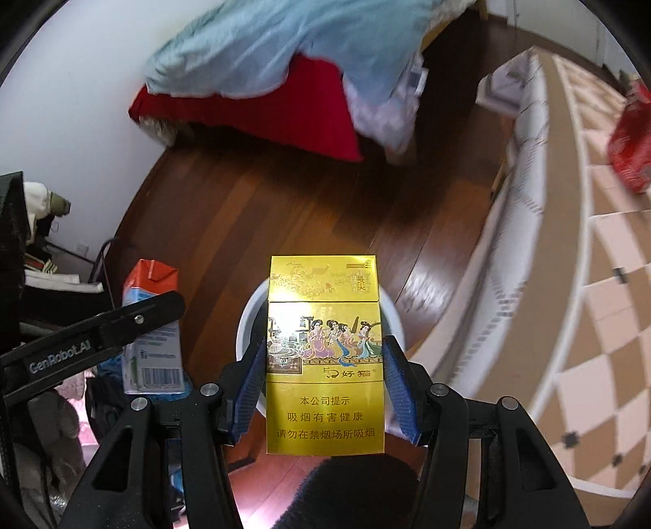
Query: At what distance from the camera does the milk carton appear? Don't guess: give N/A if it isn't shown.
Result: approx. 11.9 cm
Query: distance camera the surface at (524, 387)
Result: approx. 9.7 cm
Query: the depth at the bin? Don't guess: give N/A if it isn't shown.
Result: approx. 37.2 cm
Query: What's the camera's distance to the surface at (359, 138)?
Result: approx. 55.4 cm
